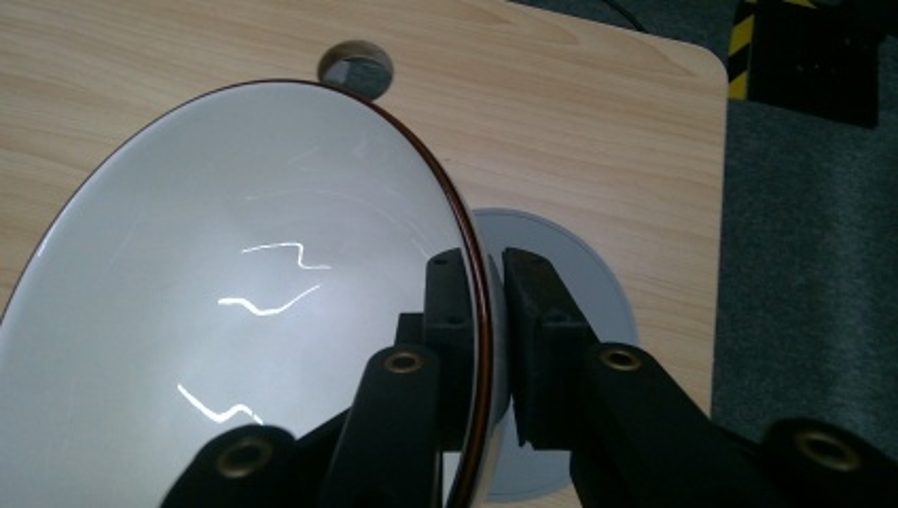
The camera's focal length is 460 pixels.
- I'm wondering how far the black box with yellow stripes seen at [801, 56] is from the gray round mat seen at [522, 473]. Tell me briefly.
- 1350 mm
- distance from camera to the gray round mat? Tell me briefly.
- Maybe 237 mm.
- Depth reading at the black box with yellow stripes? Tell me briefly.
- 1120 mm, roughly.
